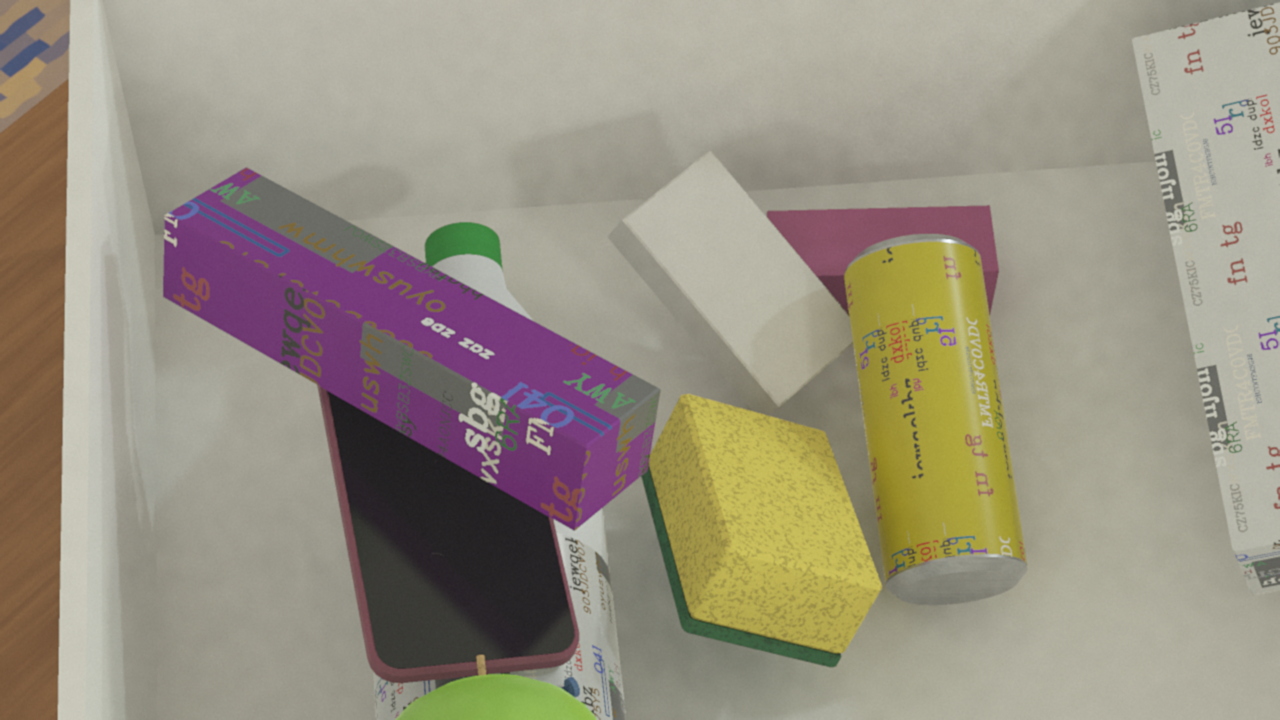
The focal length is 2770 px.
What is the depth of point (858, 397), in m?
1.110
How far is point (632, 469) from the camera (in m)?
0.938
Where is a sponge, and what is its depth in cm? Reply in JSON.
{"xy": [758, 532], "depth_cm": 97.9}
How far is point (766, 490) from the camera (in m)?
1.006
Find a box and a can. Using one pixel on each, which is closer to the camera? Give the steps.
Box: pixel (411, 346), depth ≈ 92.8 cm
Can: pixel (934, 421), depth ≈ 102.5 cm
Depths: 92.8 < 102.5
Closer: box
